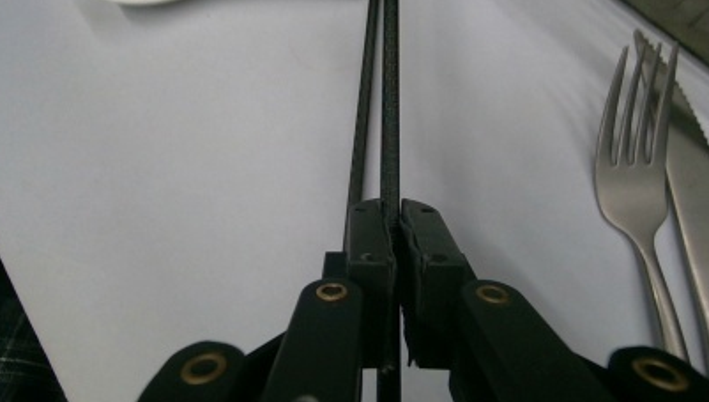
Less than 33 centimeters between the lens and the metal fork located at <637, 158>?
yep
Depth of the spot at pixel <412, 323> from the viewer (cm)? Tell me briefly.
About 7.6 centimeters from the camera.
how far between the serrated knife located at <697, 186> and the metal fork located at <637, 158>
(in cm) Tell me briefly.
Roughly 2.0 centimeters in a straight line.
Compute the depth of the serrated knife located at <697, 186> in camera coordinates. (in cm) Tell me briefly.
Roughly 13.3 centimeters.
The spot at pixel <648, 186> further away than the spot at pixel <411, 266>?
yep
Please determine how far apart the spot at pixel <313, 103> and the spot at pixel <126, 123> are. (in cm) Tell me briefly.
Around 8.4 centimeters.
